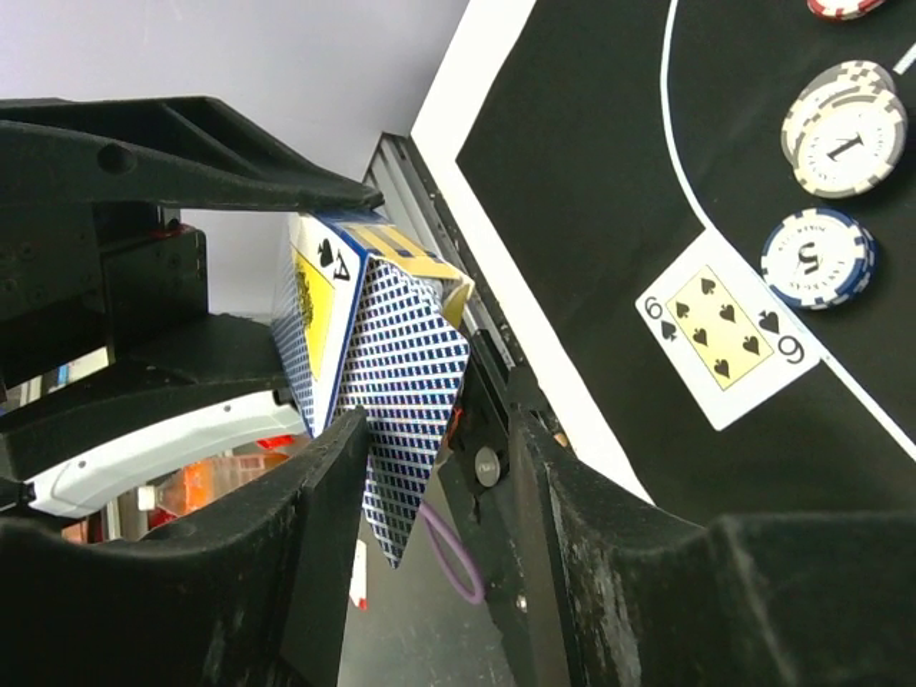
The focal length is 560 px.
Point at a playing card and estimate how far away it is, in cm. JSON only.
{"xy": [736, 347], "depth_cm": 27.8}
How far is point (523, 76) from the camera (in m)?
0.42
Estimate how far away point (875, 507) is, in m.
0.23
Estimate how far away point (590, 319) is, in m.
0.36
